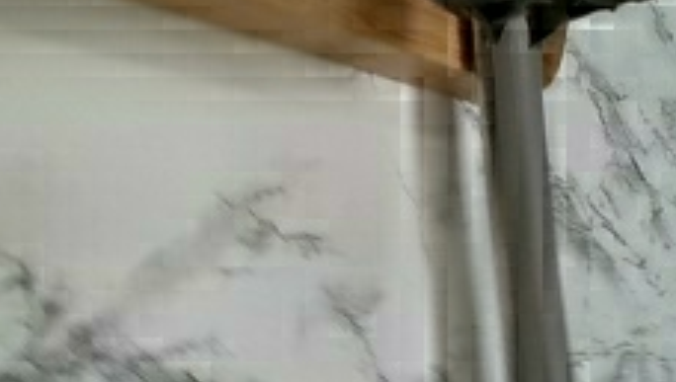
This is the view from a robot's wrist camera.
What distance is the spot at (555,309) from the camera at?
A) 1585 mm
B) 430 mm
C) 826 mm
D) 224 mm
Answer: D
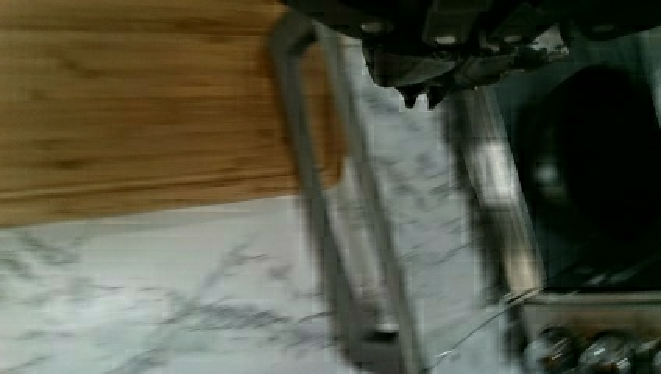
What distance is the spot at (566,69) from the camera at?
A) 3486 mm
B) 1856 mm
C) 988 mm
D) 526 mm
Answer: D
